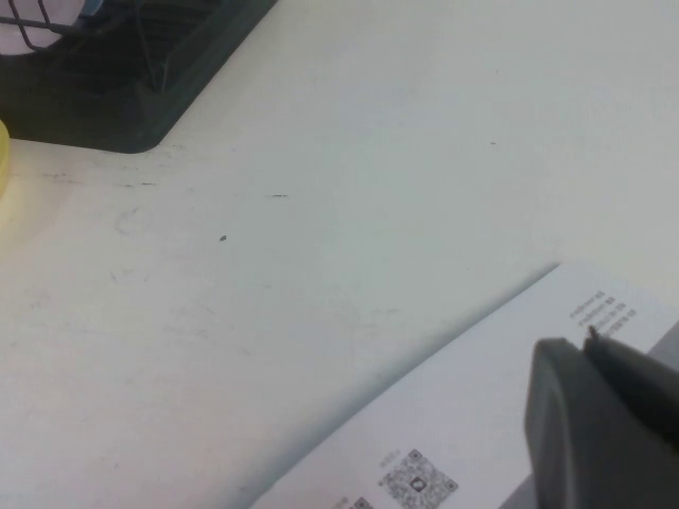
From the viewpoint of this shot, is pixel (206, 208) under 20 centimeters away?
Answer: No.
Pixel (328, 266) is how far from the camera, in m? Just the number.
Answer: 0.320
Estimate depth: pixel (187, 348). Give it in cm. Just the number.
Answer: 28.1
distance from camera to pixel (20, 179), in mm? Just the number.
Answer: 385
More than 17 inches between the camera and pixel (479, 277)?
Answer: No.
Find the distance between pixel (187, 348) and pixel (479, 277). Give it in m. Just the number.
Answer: 0.142
